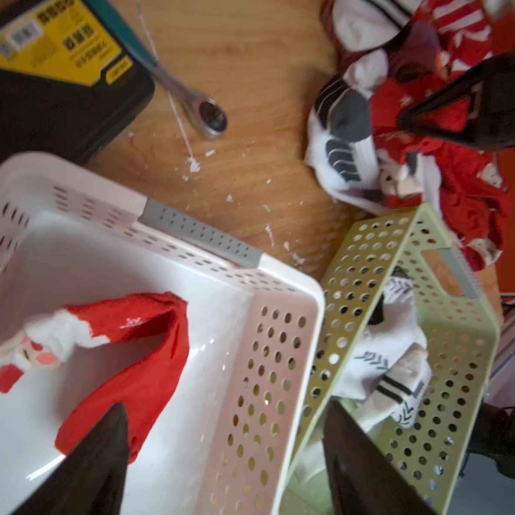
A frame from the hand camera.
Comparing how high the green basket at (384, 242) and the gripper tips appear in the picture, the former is higher.
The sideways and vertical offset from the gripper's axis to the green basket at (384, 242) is 157 mm right and 33 mm down.
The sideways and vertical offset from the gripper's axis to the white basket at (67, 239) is 112 mm left and 1 mm up.
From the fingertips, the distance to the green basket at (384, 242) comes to 252 mm.
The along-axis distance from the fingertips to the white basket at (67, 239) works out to 127 mm.
